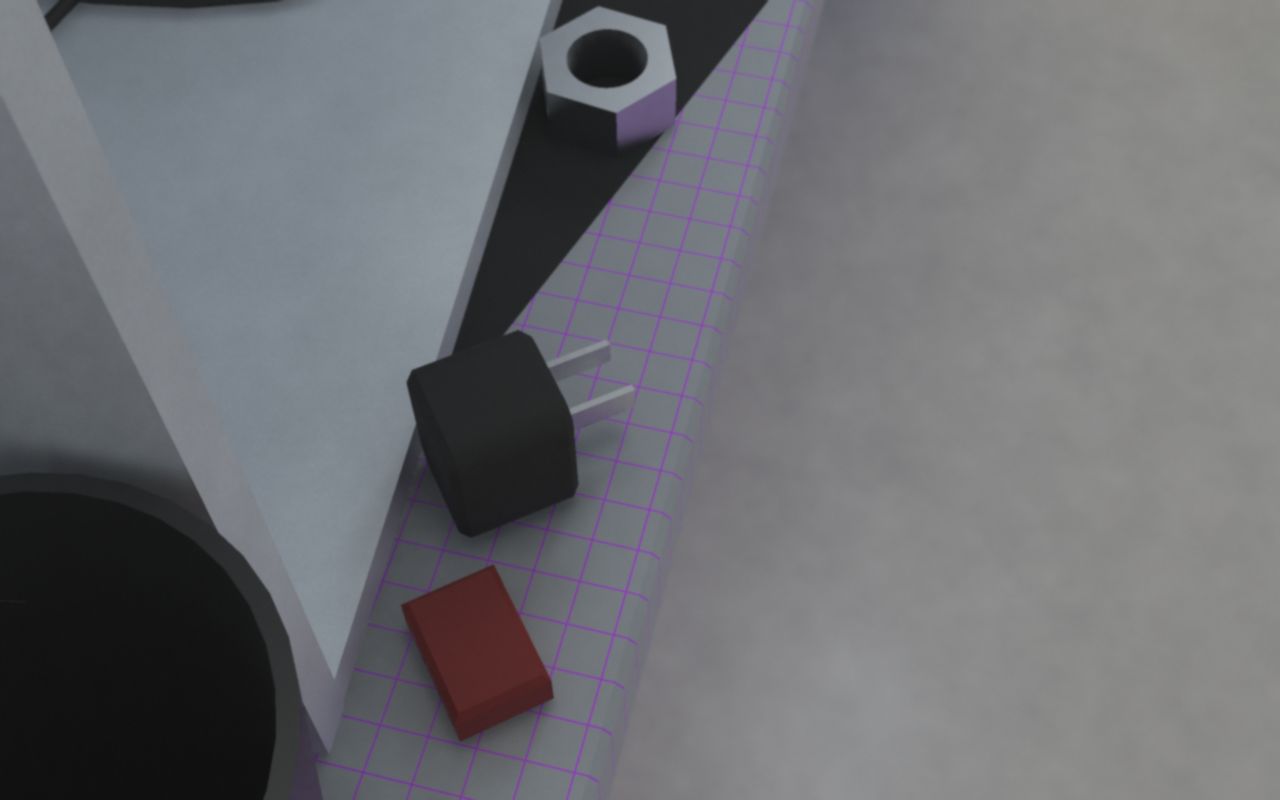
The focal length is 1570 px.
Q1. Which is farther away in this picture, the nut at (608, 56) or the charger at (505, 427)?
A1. The nut

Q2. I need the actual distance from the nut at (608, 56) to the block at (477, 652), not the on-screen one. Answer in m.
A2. 0.17 m

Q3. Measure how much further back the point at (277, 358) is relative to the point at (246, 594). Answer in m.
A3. 0.15 m

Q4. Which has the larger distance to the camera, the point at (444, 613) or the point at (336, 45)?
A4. The point at (336, 45)

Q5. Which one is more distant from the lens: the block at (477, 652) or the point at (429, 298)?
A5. The point at (429, 298)

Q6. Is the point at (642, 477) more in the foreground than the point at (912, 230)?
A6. Yes

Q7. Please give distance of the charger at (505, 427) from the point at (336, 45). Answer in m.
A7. 0.14 m

